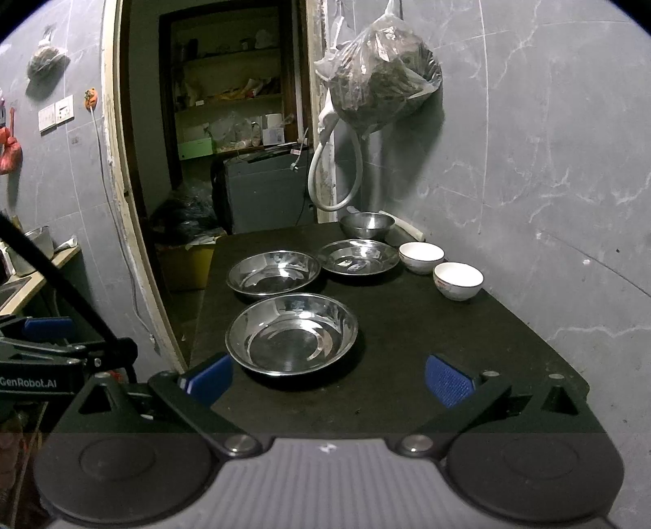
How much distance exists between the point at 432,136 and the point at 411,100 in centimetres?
9.3

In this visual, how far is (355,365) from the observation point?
36.6cm

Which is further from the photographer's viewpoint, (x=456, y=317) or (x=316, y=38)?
(x=316, y=38)

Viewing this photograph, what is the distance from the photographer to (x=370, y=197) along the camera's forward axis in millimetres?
996

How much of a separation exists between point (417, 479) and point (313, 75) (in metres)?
1.127

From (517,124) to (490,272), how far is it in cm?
26.5

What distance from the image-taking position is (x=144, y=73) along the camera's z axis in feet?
4.678

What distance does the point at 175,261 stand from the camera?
1.840 meters

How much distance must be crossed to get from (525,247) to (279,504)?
48.5cm

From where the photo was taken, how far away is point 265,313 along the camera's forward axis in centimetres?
43.8

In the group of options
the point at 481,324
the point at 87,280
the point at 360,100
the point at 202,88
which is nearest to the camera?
the point at 481,324

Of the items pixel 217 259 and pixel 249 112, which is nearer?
pixel 217 259

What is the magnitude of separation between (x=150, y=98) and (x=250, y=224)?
1.364 metres

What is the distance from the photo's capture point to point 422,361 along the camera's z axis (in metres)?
0.362

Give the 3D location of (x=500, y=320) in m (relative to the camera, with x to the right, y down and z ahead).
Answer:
(0.267, 0.060, 0.422)

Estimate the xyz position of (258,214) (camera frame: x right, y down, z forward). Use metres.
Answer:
(-0.350, -0.327, 1.400)

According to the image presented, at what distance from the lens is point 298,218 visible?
1.454 meters

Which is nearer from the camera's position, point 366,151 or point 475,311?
point 475,311

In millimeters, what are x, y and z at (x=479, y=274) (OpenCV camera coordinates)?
(256, -14, 476)

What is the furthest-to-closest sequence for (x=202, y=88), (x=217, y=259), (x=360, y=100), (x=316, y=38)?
1. (x=202, y=88)
2. (x=316, y=38)
3. (x=217, y=259)
4. (x=360, y=100)

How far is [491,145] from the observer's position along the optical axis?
418 millimetres

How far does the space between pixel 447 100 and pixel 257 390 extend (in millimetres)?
605

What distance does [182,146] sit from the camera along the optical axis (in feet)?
5.943
